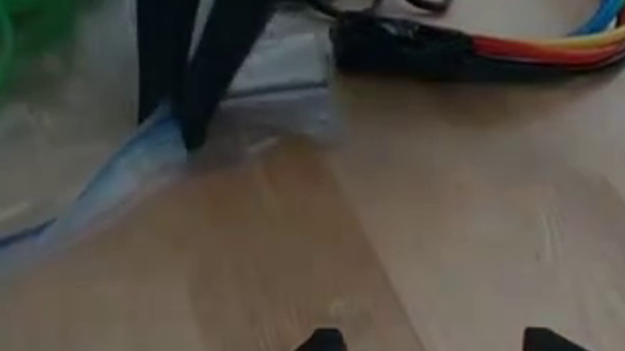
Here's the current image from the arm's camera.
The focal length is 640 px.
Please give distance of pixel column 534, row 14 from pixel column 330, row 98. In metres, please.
0.115 m

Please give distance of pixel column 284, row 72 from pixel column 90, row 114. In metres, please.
0.055 m

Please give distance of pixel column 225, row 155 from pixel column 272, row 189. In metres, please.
0.015 m

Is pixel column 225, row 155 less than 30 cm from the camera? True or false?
True

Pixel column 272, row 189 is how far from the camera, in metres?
0.154 m

